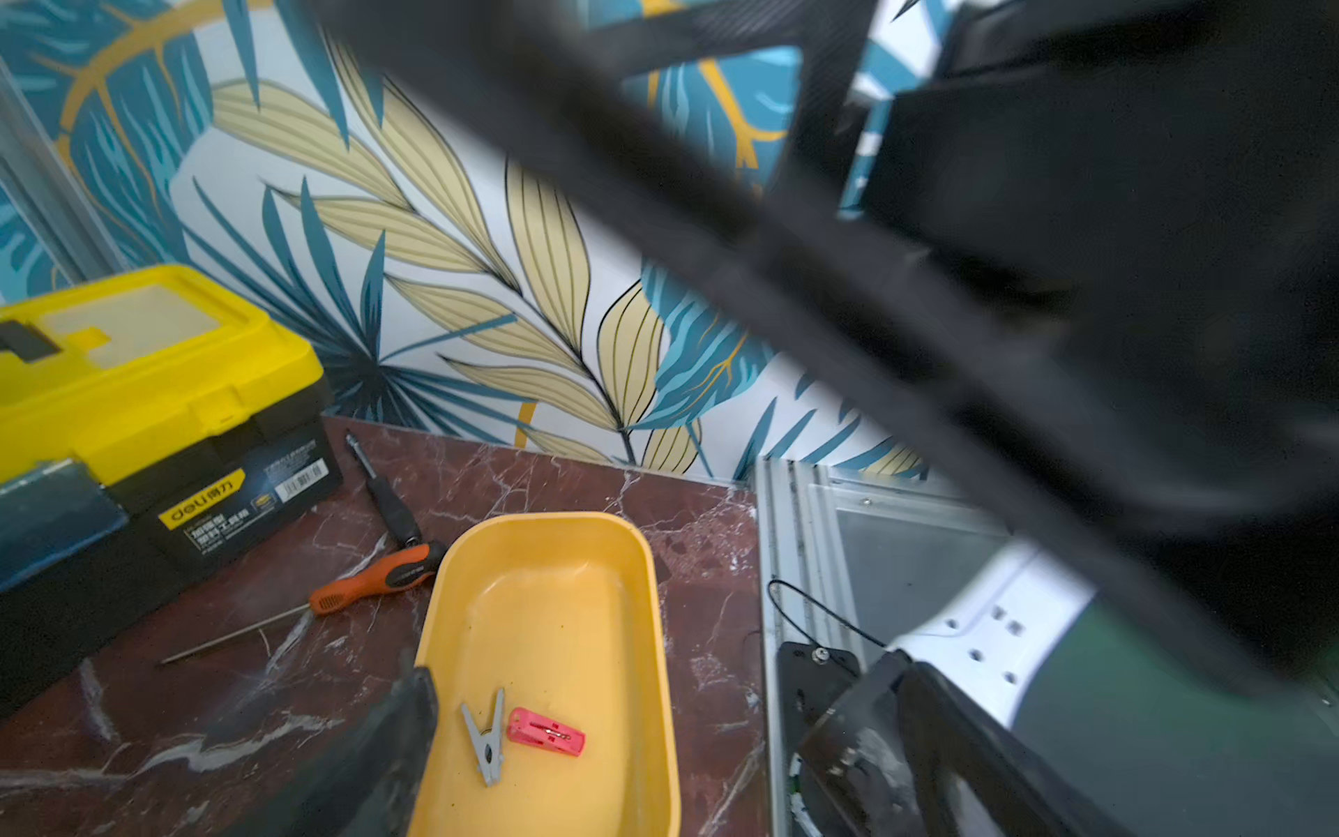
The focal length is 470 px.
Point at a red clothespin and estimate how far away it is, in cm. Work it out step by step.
Location: (537, 730)
Endpoints: (508, 721), (582, 749)
Span in pixels = sqrt((582 - 508)**2 + (749 - 721)**2) = 79 px
Actual span ~ 5.6 cm
Depth = focal length * actual span / span in pixels = 470 * 5.6 / 79 = 33.3 cm
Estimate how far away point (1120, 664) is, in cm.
43.5
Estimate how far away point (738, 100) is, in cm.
35.2
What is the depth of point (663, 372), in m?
0.515
